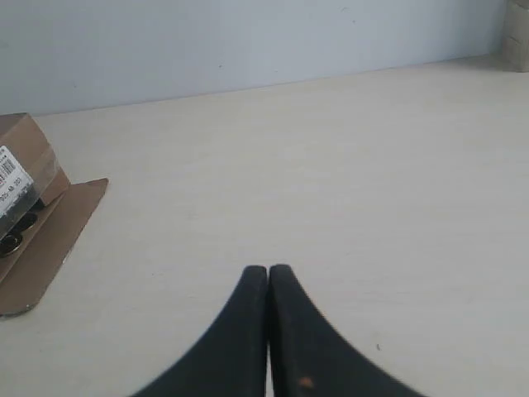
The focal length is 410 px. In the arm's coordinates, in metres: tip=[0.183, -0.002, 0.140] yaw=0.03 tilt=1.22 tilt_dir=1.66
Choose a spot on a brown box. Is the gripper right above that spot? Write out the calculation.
Brown box: pixel (28, 160)
Going straight down, the gripper lands: below the picture
Gap right in the picture ≈ -0.255 m
Gap up in the picture ≈ 0.256 m
Picture right, in the arm's axes = (cos(yaw), sin(yaw)) = (cos(0.03), sin(0.03)) = (1.000, 0.030)
Picture up, in the arm's axes = (-sin(yaw), cos(yaw)) = (-0.030, 1.000)
Move = gap right × picture right + gap up × picture up = -0.255 × (1.000, 0.030) + 0.256 × (-0.030, 1.000) = (-0.263, 0.248) m
Target = tip + move = (0.183, -0.002) + (-0.263, 0.248) = (-0.080, 0.246) m
Length of the move = √((-0.263)² + 0.248²) = 0.361 m
Lined up (within 0.02 m)? 0.361 ≥ 0.02, so no
